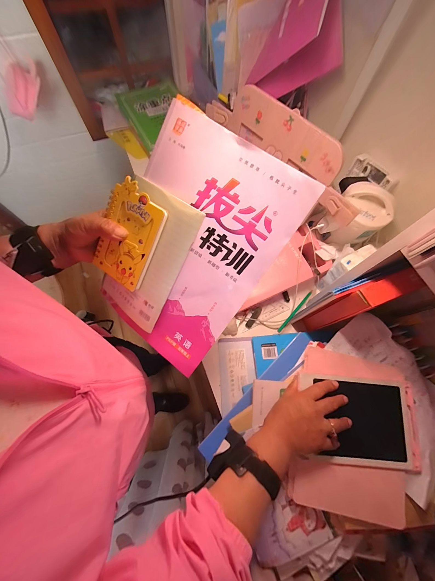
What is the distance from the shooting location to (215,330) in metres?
0.302

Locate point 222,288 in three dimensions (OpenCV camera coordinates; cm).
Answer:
(0.7, -0.2, 29.0)

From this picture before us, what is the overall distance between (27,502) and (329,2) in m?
0.849

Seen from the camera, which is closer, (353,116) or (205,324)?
(205,324)

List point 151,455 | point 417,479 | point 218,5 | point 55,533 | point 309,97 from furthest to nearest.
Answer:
point 151,455 → point 309,97 → point 218,5 → point 417,479 → point 55,533

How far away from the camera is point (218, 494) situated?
27.2cm

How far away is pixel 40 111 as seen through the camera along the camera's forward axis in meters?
0.832

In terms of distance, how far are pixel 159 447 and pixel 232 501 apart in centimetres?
106.2

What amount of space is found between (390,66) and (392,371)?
620 millimetres

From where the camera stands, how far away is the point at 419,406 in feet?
1.352

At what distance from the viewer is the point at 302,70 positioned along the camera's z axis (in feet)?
1.783

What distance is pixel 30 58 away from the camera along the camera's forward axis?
684mm

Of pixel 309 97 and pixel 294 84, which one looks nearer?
pixel 294 84

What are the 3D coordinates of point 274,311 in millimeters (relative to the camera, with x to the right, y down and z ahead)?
(147, 55, 567)

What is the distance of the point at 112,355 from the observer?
30.2 cm

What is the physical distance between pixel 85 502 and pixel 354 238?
633mm

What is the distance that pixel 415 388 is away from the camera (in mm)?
422

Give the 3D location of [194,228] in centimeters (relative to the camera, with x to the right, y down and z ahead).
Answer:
(-2.8, -7.6, 26.8)

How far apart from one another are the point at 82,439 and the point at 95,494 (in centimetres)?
4.6

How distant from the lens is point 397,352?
43.0 cm

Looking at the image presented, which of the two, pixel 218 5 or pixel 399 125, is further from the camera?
pixel 218 5

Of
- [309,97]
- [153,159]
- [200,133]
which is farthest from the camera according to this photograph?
[309,97]
